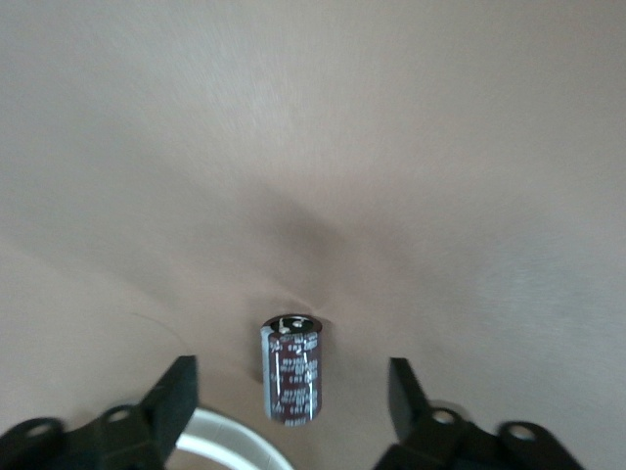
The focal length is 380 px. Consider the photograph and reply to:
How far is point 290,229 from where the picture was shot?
195 millimetres

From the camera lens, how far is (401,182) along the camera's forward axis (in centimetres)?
18.7

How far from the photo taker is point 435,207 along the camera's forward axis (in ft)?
0.617

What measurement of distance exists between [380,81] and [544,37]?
75 mm

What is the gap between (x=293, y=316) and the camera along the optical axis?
0.200 m

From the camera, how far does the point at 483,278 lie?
19.3 cm

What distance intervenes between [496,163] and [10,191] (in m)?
0.253

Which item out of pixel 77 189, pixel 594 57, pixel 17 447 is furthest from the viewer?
pixel 77 189

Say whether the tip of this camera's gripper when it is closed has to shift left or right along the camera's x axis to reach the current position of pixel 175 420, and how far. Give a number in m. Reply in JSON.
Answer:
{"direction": "left", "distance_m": 0.039}

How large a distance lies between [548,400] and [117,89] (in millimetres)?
278

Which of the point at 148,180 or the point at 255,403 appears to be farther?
the point at 255,403

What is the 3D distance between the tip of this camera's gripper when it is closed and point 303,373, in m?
0.020

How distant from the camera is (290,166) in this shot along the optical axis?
0.621ft

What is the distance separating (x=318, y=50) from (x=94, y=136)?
122mm

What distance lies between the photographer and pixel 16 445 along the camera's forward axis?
0.097 meters

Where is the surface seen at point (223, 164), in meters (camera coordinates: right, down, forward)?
(-0.047, -0.037, 0.191)

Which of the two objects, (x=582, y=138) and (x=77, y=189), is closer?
(x=582, y=138)

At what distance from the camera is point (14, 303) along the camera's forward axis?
0.216 metres

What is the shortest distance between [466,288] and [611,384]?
9.4 centimetres

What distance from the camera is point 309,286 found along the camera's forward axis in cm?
20.1

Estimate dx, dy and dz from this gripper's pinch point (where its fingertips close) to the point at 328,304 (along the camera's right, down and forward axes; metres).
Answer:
(0.017, -0.028, 0.037)

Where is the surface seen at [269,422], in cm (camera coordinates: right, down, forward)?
(-2.7, 10.6, 21.8)

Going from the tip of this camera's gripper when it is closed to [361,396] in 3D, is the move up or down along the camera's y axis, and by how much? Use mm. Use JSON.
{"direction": "down", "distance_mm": 25}

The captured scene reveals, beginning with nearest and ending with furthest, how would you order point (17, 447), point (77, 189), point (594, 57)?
point (17, 447), point (594, 57), point (77, 189)

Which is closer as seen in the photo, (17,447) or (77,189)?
(17,447)

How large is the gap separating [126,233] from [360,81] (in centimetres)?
14.4

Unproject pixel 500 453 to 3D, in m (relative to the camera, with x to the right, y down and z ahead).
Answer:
(0.048, 0.056, 0.098)
